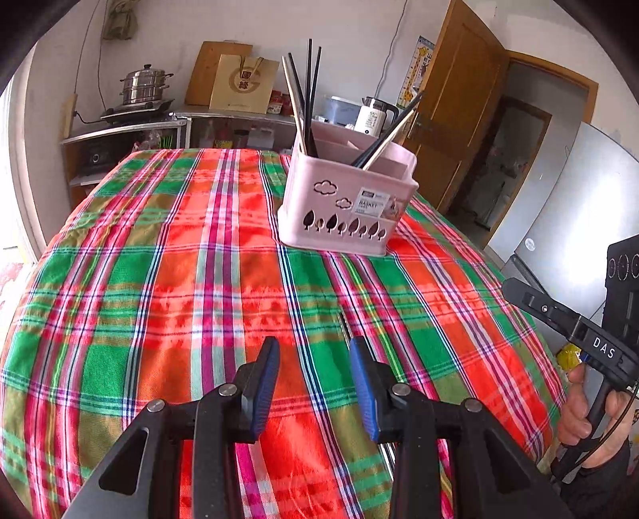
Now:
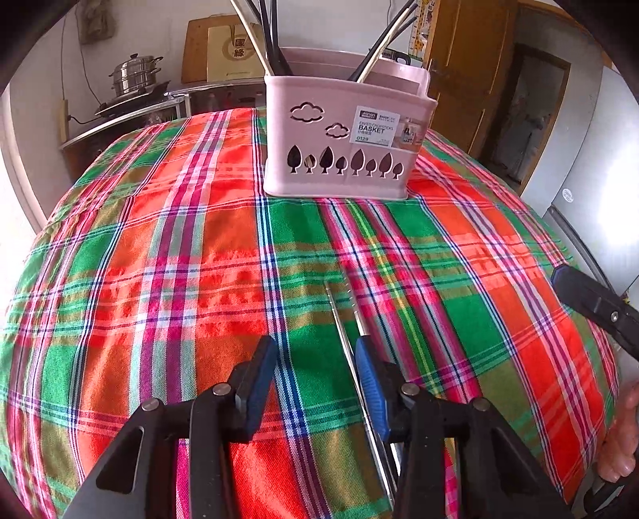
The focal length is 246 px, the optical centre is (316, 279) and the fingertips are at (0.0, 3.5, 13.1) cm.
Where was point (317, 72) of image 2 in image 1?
[334, 150]
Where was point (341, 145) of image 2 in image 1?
[344, 213]
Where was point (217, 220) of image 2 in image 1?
[249, 260]
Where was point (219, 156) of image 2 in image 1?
[239, 201]
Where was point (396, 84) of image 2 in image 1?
[390, 166]
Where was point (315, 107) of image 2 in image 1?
[331, 185]
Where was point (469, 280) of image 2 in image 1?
[427, 318]
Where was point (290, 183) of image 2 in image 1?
[302, 237]
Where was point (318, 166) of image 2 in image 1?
[325, 227]
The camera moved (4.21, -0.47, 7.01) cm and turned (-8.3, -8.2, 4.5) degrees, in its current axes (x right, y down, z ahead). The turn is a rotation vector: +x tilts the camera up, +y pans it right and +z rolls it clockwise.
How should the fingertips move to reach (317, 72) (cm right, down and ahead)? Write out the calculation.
Same point in image 1: (334, 150)
Lens distortion: large, but it has little effect on this depth
With the camera's turn undone = (334, 150) rotated by (8.3, 8.2, -4.5) degrees = (361, 95)
Shift in x = 361 - 317 = 44 px
Pixels from centre = 361 - 316 = 45 px
Depth = (focal length * move right - pixels from centre * move ahead) / shift = (246 * 4.21 - 45 * 7.01) / 44 = (1035.66 - 315.45) / 44 = 720.21 / 44 = 16.4 cm
Right of the camera: about 0.1 cm
Down from the camera: about -18.8 cm
From the fingertips = (right, down, depth) - fingertips = (0.1, -18.8, 16.4) - (0.0, 3.5, 13.1) = (0.1, -22.3, 3.3) cm
Would closing now pinch that exact spot? no
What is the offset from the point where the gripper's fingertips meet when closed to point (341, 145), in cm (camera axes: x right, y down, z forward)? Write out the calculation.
Same point in image 1: (344, 213)
Lens distortion: large, but it has little effect on this depth
With the camera's turn undone = (344, 213) rotated by (8.3, 8.2, -4.5) degrees = (376, 167)
Shift in x = 376 - 341 = 35 px
Pixels from centre = 376 - 316 = 60 px
Depth = (focal length * move right - pixels from centre * move ahead) / shift = (246 * 4.21 - 60 * 7.01) / 35 = (1035.66 - 420.6) / 35 = 615.06 / 35 = 17.6 cm
Right of the camera: about 2.0 cm
Down from the camera: about -10.8 cm
From the fingertips = (right, down, depth) - fingertips = (2.0, -10.8, 17.6) - (0.0, 3.5, 13.1) = (2.0, -14.3, 4.5) cm
Would closing now pinch that exact spot? no
